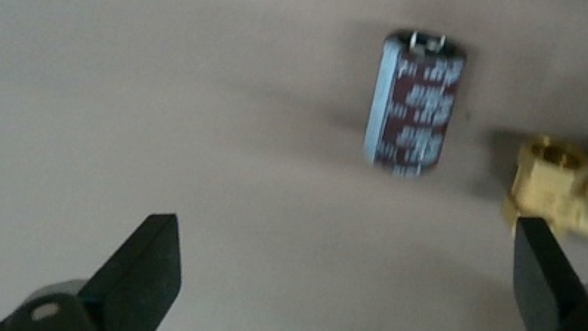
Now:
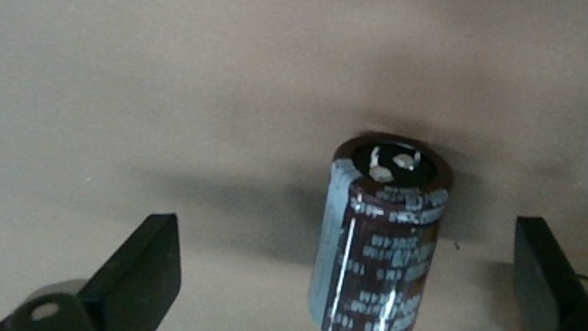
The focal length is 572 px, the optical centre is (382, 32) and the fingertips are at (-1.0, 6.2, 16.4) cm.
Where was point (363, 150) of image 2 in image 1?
[406, 33]
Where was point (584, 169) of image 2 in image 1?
[558, 58]
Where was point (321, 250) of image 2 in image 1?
[375, 104]
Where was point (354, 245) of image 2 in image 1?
[400, 95]
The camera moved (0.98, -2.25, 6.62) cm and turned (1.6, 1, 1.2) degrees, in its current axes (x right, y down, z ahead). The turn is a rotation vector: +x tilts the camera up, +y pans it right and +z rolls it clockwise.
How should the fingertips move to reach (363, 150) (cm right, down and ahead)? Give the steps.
In image 1: (406, 33)
Lens distortion: small
Without the rotation = (406, 33) rotated by (-1.6, -1, -1.2) degrees = (396, 49)
Disparity in y = 49 - 150 = -101 px
Pixels from centre = 49 - 32 = 17 px
Depth = (focal length * move down - pixels from centre * move ahead) / disparity = (572 * (-2.25) - 17 * 6.62) / (-101) = (-1287 - 112.54) / (-101) = -1399.54 / (-101) = 13.9 cm
Right of the camera = (x - centre x) * depth / focal length = (363 - 382) * 13.9 / 572 = -0.5 cm
Down from the camera = (y - centre y) * depth / focal length = (150 - 32) * 13.9 / 572 = 2.9 cm
From the fingertips = (right, down, depth) - fingertips = (-0.5, 2.9, 13.9) - (-1.0, 6.2, 16.4) = (0.5, -3.3, -2.5) cm
Between the fingers? no
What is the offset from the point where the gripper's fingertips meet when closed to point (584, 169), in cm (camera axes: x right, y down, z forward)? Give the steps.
In image 1: (558, 58)
Lens distortion: small
Without the rotation = (558, 58) rotated by (-1.6, -1, -1.2) degrees = (548, 70)
Disparity in y = 70 - 169 = -99 px
Pixels from centre = 70 - 32 = 38 px
Depth = (focal length * move down - pixels from centre * move ahead) / disparity = (572 * (-2.25) - 38 * 6.62) / (-99) = (-1287 - 251.56) / (-99) = -1538.56 / (-99) = 15.5 cm
Right of the camera = (x - centre x) * depth / focal length = (584 - 382) * 15.5 / 572 = 5.5 cm
Down from the camera = (y - centre y) * depth / focal length = (169 - 32) * 15.5 / 572 = 3.7 cm
From the fingertips = (right, down, depth) - fingertips = (5.5, 3.7, 15.5) - (-1.0, 6.2, 16.4) = (6.5, -2.5, -0.9) cm
Between the fingers? no
